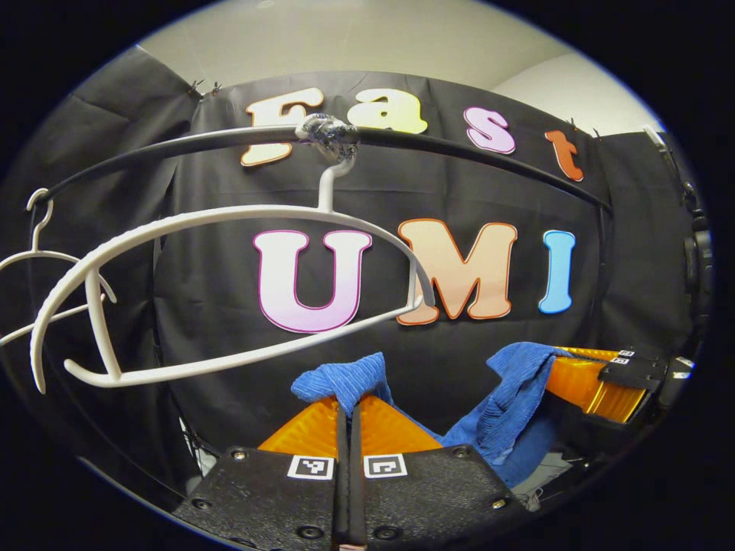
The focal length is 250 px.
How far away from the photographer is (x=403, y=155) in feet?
2.015

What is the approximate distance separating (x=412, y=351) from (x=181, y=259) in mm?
686

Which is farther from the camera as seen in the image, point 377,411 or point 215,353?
point 215,353

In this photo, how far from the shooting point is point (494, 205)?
0.619 m

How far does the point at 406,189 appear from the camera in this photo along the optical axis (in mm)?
617

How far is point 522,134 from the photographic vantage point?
24.32 inches

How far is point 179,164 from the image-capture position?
49.1 cm

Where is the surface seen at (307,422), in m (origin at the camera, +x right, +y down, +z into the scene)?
(-0.026, 0.076, 0.090)

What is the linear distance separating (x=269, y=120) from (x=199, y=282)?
539 millimetres

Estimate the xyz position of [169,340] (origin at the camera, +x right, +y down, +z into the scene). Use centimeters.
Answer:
(-58.3, 22.0, 52.7)

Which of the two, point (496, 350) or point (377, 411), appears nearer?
point (377, 411)

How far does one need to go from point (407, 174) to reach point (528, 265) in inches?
18.08

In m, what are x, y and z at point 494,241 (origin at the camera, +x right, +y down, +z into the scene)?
(0.355, -0.108, 0.610)

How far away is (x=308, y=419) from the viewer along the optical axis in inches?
3.67

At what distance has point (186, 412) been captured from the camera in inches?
20.56

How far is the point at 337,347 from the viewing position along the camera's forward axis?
58.3cm

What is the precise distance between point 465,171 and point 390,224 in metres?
0.303

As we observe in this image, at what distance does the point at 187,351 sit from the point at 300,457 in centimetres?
71.2

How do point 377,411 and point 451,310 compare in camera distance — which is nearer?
point 377,411

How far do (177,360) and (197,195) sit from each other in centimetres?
55.9

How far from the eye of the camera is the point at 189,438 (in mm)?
515
